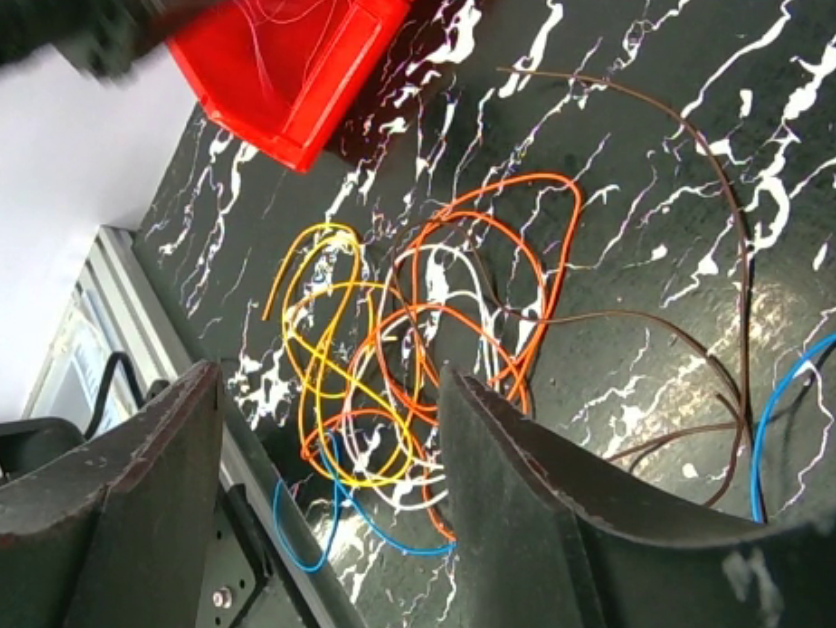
What distance along the pointing axis separates the jaws from the red plastic bin at pixel <324, 15>? Answer in a sentence.
I'd say 0.375 m.

Quick one: lateral offset from the jaws to the red plastic bin at pixel <324, 15>? Tell me briefly.
Approximately 0.006 m to the left.

